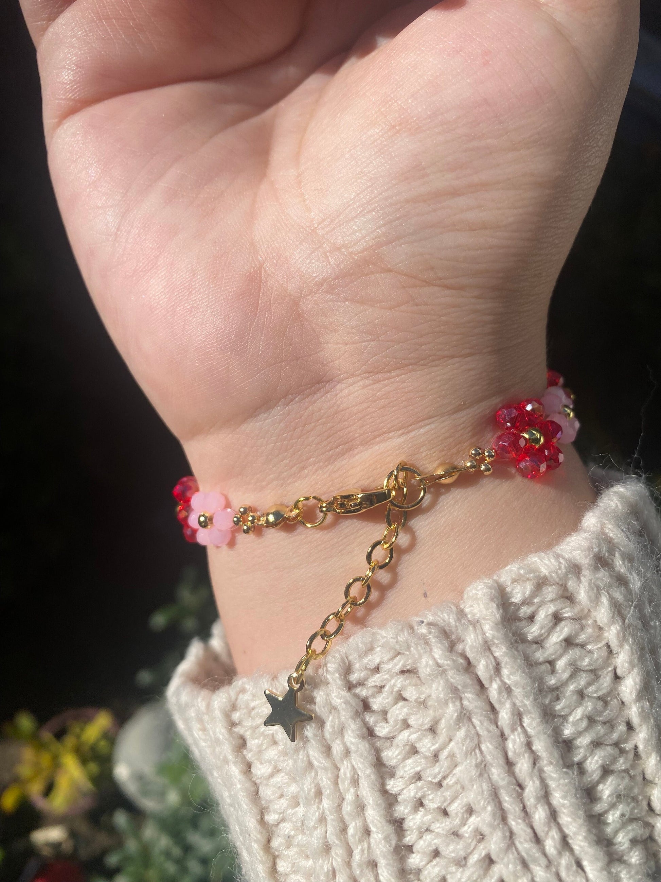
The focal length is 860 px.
1. Please tell me the depth of the lobster clasp as seen from the camera.
12.7 centimeters
2. If you measured straight from the pink flower bead @ (218, 518) to the lobster clasp @ (355, 501) with a ruler, what would you get?
2.5 centimeters
3. So how far away from us is the pink flower bead @ (218, 518) in this picture?
13.9 centimeters
4. does the gold star charm exceed 6 centimeters in distance from the camera
Return a boolean.
true
5. So which is further, the beaded bracelet or the surface at (270, 136)?
the surface at (270, 136)
